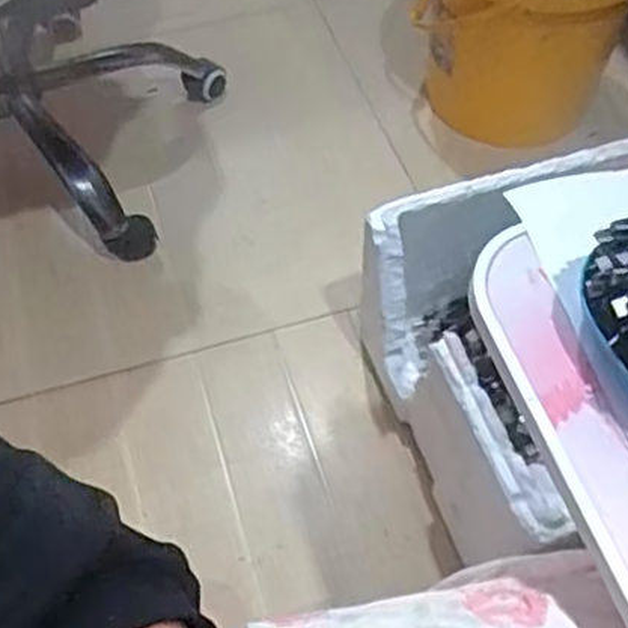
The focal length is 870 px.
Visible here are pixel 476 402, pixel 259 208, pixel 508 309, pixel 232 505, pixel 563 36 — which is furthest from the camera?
pixel 259 208

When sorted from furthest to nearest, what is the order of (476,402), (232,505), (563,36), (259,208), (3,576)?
1. (259,208)
2. (563,36)
3. (232,505)
4. (476,402)
5. (3,576)

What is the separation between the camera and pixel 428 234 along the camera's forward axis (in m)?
0.929

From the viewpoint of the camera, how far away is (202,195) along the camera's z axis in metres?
1.151

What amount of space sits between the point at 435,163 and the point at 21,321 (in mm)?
637

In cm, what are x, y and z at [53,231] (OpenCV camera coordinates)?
(-33.7, -10.6, 110.1)

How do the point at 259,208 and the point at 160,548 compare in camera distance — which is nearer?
the point at 160,548

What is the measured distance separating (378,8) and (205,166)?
0.449 meters

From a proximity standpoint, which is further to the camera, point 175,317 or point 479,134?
point 479,134

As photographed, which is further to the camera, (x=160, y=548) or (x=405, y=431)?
(x=405, y=431)

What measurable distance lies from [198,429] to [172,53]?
0.541m

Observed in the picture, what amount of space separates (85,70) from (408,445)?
67.1cm

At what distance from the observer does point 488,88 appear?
1.143 m

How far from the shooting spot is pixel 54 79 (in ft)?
3.888

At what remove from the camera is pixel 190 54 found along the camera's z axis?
124.3 centimetres

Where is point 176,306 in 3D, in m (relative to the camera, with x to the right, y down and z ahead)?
(-0.170, -0.009, 1.070)

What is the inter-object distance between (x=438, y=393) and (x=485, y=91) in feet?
1.442

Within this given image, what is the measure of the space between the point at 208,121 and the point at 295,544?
631mm

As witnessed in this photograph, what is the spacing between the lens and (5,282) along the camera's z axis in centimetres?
107.8

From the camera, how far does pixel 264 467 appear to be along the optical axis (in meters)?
0.972

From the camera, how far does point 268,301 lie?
1.086 meters

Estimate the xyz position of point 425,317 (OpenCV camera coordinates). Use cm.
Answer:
(13.1, 0.2, 104.6)

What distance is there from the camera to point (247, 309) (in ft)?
3.538
